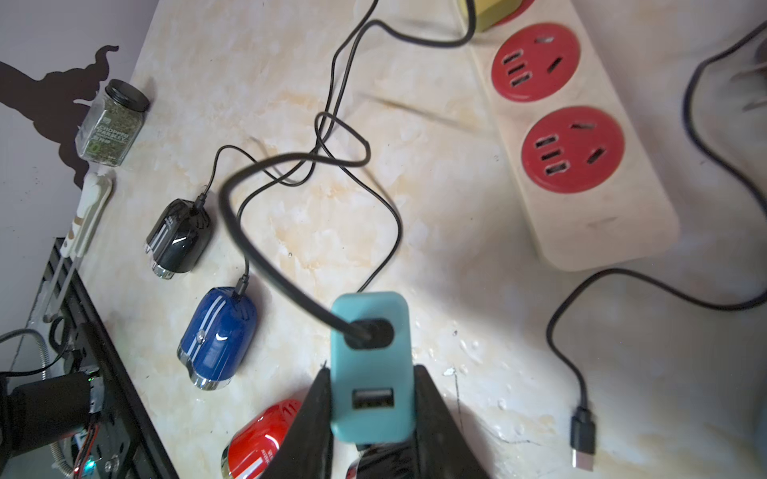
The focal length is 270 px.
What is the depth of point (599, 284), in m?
0.132
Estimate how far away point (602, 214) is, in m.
0.113
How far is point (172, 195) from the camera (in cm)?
32.2
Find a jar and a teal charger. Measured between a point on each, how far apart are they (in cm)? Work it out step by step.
Jar: pixel (113, 122), depth: about 35.6 cm
Teal charger: pixel (371, 375), depth: about 8.3 cm
Difference across the image: about 38.7 cm
Depth difference = 35.6 - 8.3 = 27.3 cm
Distance = sqrt(difference across the image^2 + depth difference^2) = sqrt(38.7^2 + 27.3^2) = 47.4 cm
